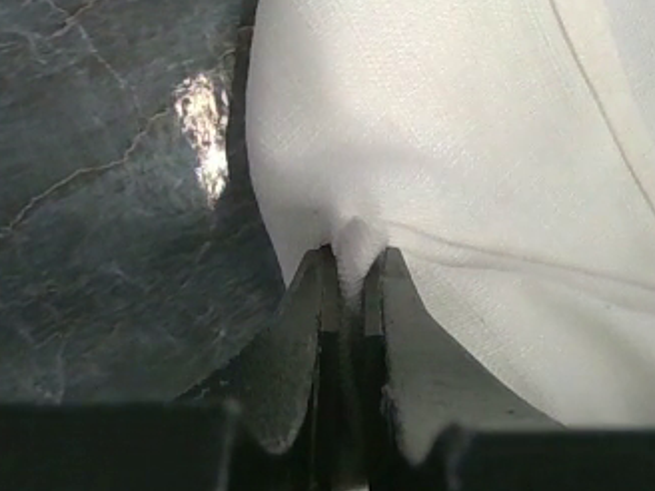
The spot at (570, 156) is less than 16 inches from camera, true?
Yes.
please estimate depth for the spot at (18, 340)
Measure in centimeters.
14.1 centimeters.
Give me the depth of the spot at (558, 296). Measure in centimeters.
It's roughly 18.3 centimeters from the lens.
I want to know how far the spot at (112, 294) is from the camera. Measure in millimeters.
Close to 146 millimeters.
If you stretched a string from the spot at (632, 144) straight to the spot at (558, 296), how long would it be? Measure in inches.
The distance is about 1.7 inches.
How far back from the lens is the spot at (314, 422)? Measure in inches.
That's 2.9 inches.
